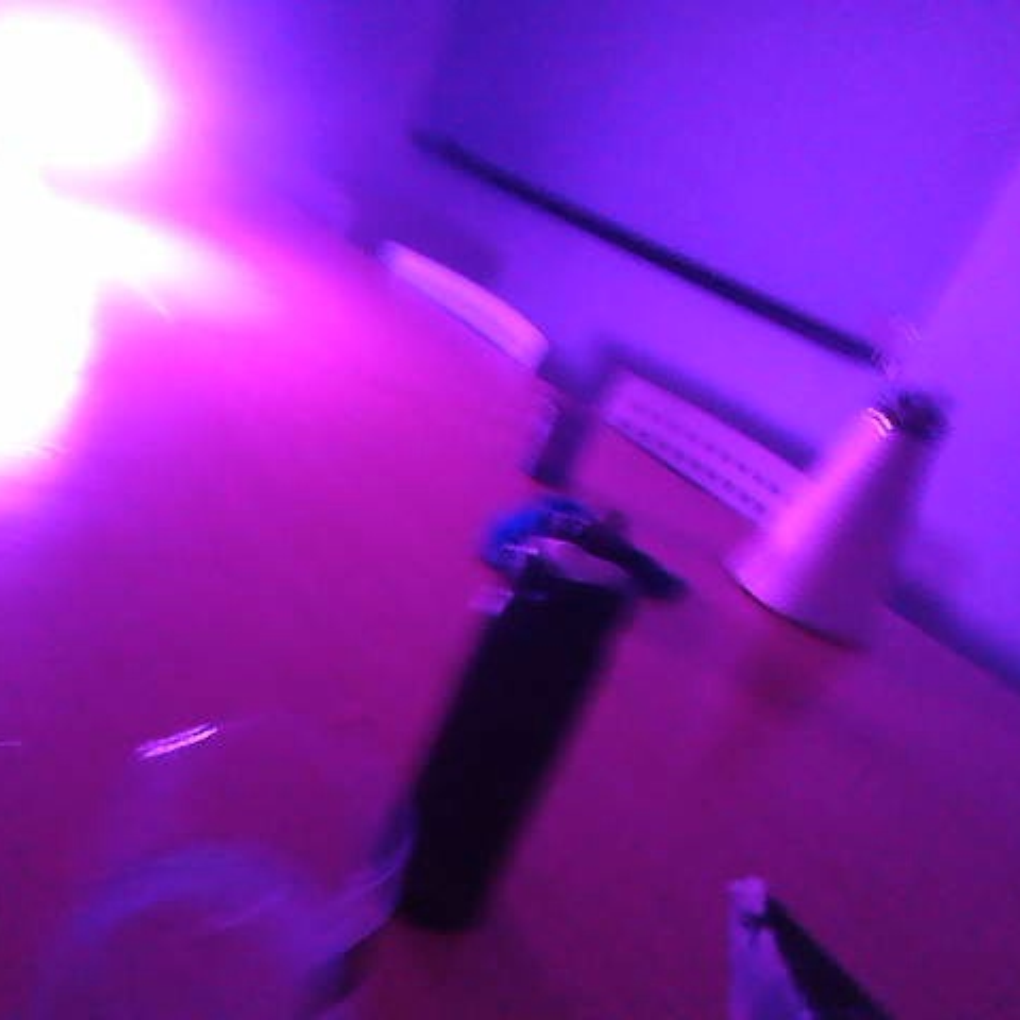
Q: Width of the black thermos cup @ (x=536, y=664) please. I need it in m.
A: approximately 0.055 metres
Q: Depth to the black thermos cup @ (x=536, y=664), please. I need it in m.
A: approximately 0.437 metres
